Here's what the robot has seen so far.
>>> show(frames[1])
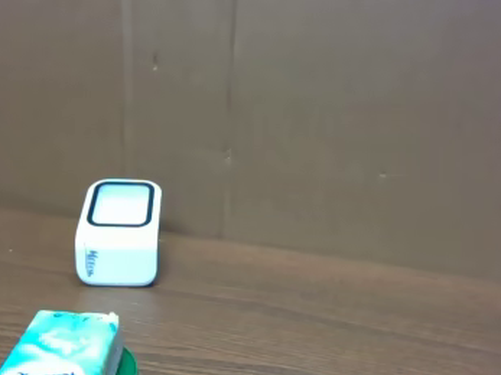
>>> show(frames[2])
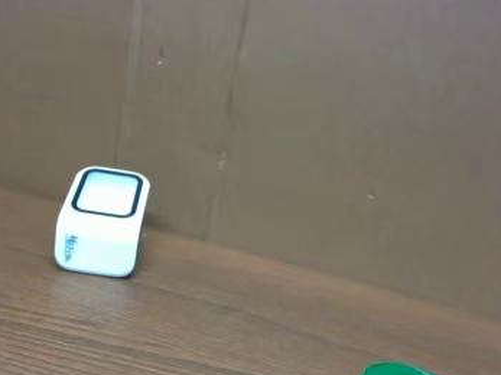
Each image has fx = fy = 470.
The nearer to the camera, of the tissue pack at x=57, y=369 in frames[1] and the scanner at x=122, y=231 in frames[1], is the tissue pack.
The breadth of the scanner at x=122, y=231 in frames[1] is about 8.9 centimeters.
